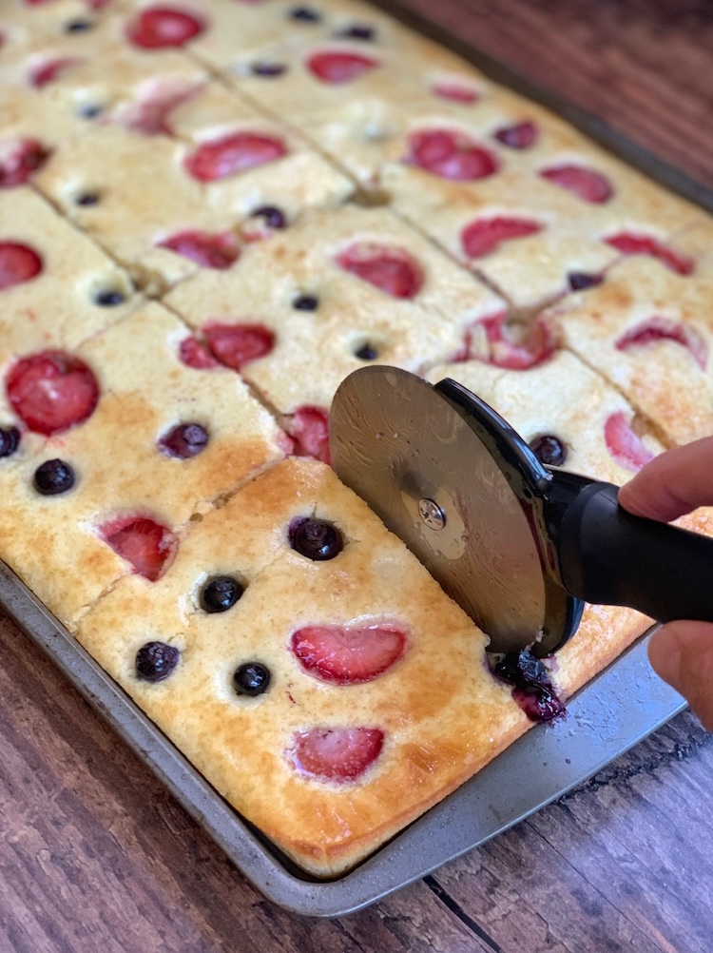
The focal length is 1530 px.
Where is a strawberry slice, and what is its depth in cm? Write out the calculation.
Pixel: (347, 651)
Endpoints: (293, 651), (403, 650)
Size in pixels = sqrt((403 - 293)^2 + (651 - 650)^2) = 110 px
True size ≈ 3.2 cm
Distance = focal length * true size / size in pixels = 1530 * 3.2 / 110 = 44.5 cm
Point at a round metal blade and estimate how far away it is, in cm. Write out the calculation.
Pixel: (441, 497)
Endpoints: (352, 375), (538, 634)
Size in pixels = sqrt((538 - 352)^2 + (634 - 375)^2) = 319 px
True size ≈ 9.1 cm
Distance = focal length * true size / size in pixels = 1530 * 9.1 / 319 = 43.6 cm
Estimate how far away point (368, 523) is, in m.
0.465
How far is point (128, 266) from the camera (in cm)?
53.5
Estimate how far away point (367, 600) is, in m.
0.450
